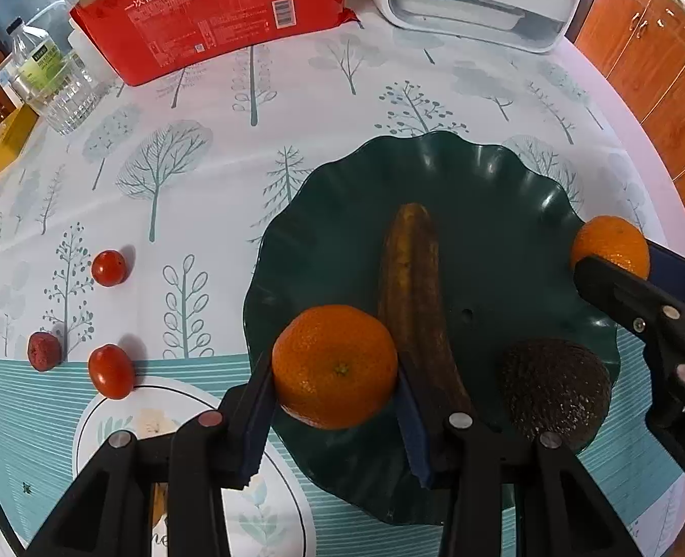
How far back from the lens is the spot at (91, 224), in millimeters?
209mm
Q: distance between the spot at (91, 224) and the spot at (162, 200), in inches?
3.2in
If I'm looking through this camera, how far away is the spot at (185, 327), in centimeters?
18.2cm
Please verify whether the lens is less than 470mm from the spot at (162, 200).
yes
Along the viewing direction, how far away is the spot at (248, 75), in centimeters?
25.4cm
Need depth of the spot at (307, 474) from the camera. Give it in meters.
0.131m
